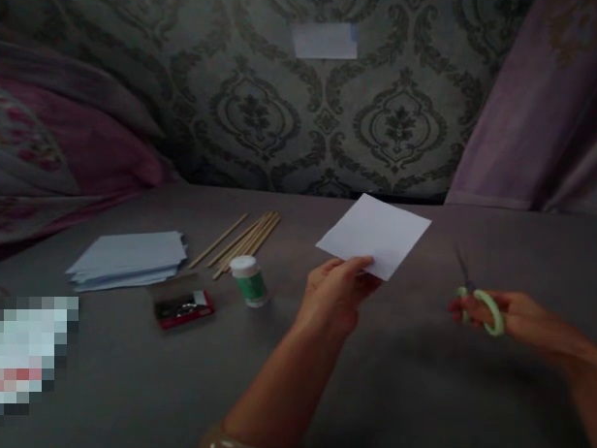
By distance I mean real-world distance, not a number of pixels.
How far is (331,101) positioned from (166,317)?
2.052 feet

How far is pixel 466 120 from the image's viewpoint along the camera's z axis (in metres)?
0.616

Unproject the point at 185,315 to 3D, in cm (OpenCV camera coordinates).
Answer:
(-13.2, 15.4, 46.2)

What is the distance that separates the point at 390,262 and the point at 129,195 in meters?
0.652

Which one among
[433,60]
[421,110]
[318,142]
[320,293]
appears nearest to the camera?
[320,293]

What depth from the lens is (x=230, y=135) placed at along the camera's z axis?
35.13 inches

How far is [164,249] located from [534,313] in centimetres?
54.9

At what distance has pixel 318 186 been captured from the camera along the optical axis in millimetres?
921

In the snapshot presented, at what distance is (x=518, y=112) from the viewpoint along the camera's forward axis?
488mm

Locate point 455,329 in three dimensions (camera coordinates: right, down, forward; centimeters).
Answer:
(19.9, 18.1, 36.3)

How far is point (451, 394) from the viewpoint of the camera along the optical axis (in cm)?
29.7

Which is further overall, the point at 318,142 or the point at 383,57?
the point at 318,142

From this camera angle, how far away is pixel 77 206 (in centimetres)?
71.6

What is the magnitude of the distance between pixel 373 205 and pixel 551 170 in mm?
499

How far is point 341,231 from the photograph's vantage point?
365 millimetres

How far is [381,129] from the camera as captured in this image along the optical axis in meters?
0.707

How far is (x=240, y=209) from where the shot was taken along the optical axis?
71.7 cm

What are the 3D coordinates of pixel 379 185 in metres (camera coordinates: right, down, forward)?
(0.222, -0.141, 0.832)

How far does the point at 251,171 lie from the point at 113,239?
0.455 meters

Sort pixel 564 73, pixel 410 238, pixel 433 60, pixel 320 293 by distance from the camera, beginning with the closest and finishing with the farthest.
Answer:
pixel 320 293 < pixel 410 238 < pixel 564 73 < pixel 433 60

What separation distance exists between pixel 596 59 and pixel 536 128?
0.161 meters

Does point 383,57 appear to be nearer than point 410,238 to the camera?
No

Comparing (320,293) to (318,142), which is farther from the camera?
(318,142)
